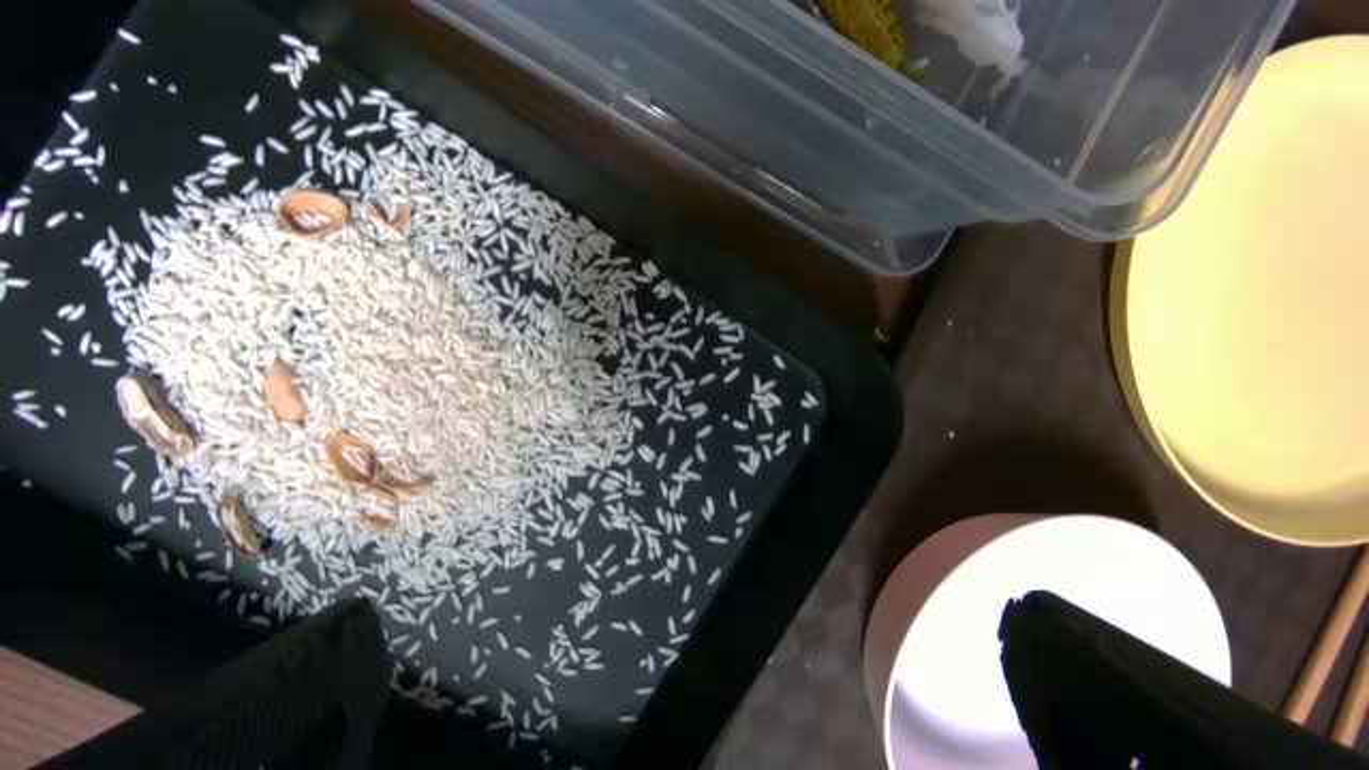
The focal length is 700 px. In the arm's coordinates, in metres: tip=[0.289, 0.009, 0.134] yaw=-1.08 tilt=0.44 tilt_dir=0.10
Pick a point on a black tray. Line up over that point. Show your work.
Black tray: at (691, 696)
Where the gripper would land: (612, 464)
Gap right in the picture ≈ 0.027 m
Gap up in the picture ≈ -0.079 m
Picture right, in the arm's axes = (cos(yaw), sin(yaw)) = (cos(-1.08), sin(-1.08)) = (0.471, -0.882)
Picture up, in the arm's axes = (-sin(yaw), cos(yaw)) = (0.882, 0.471)
Move = gap right * picture right + gap up * picture up = 0.027 * (0.471, -0.882) + (-0.079) * (0.882, 0.471) = (-0.057, -0.061) m
Target = tip + move = (0.289, 0.009) + (-0.057, -0.061) = (0.232, -0.052) m
Distance to move = sqrt((-0.057)^2 + (-0.061)^2) = 0.083 m
Lined up already (within 0.02 m)? 0.083 >= 0.02, so no
